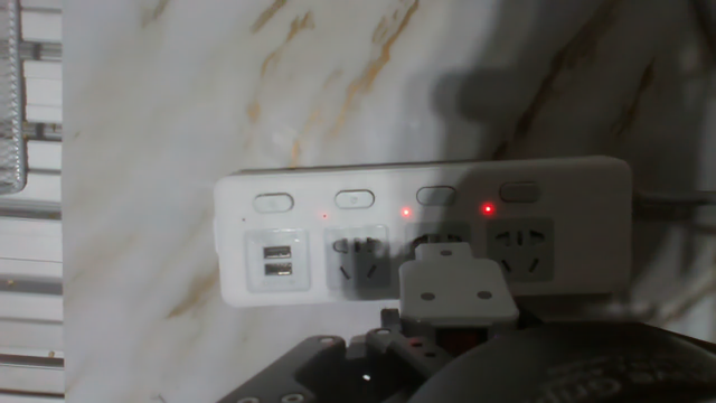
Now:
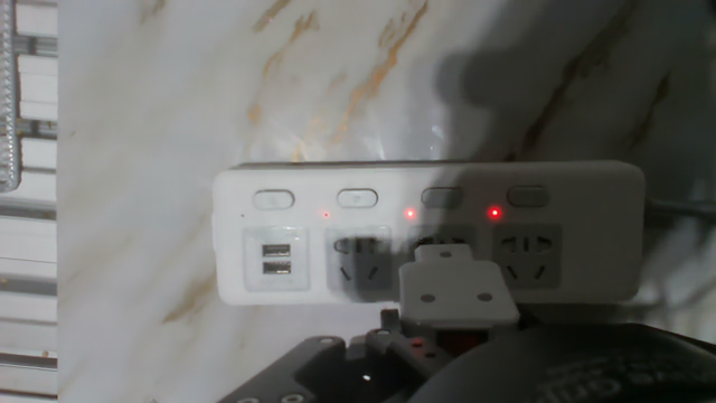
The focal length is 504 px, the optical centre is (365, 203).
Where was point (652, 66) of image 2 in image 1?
[636, 56]
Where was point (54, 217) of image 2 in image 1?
[59, 218]
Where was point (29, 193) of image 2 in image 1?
[35, 194]
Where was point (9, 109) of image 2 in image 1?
[15, 112]
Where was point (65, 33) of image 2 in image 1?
[69, 37]
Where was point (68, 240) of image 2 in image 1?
[73, 239]
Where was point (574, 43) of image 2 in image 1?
[560, 35]
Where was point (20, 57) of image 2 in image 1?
[25, 63]
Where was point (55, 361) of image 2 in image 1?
[61, 360]
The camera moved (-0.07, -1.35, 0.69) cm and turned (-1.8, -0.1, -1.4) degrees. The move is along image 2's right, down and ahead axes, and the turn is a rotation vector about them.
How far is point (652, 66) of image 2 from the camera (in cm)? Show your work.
Same point in image 1: (636, 56)
Lens distortion: small
Corrected for the turn = (636, 56) rotated by (1.8, 0.1, 1.4) degrees = (643, 45)
Parallax in y = 45 − 66 = -21 px
Pixels from centre = 45 − 203 = -158 px
Depth = (focal length × move down − pixels from centre × move ahead) / parallax = (504 × (-1.35) − (-158) × 0.69) / (-21) = (-680.4 − (-109.02)) / (-21) = -571.38 / (-21) = 27.2 cm
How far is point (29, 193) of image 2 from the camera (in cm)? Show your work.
Same point in image 1: (35, 194)
Lens distortion: small
Corrected for the turn = (35, 194) rotated by (1.8, 0.1, 1.4) degrees = (36, 170)
Parallax in y = 170 − 193 = -23 px
Pixels from centre = 170 − 203 = -33 px
Depth = (focal length × move down − pixels from centre × move ahead) / parallax = (504 × (-1.35) − (-33) × 0.69) / (-23) = (-680.4 − (-22.77)) / (-23) = -657.63 / (-23) = 28.6 cm
